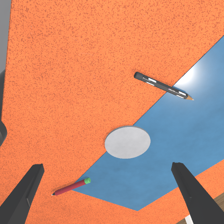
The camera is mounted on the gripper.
* **distance camera to the spot at (x=38, y=43) (millimetres):** 232
* **which farther the spot at (x=3, y=1) or the marker located at (x=72, y=186):** spot at (x=3, y=1)
* **depth margin the coaster located at (x=127, y=142) over the pencil located at (x=161, y=85) (millimetres):** 78
* **the pencil located at (x=161, y=85) → the marker located at (x=72, y=186) length (millimetres):** 322
* **farther target (the spot at (x=50, y=177), the spot at (x=6, y=1)):** spot at (x=6, y=1)
* **farther from camera (the spot at (x=111, y=15) vs the spot at (x=27, y=95)):** spot at (x=27, y=95)
* **the spot at (x=44, y=81) camera depth (millimetres):** 266
* **estimated 3D distance, the spot at (x=44, y=81) to the coaster located at (x=127, y=142) (millimetres):** 192
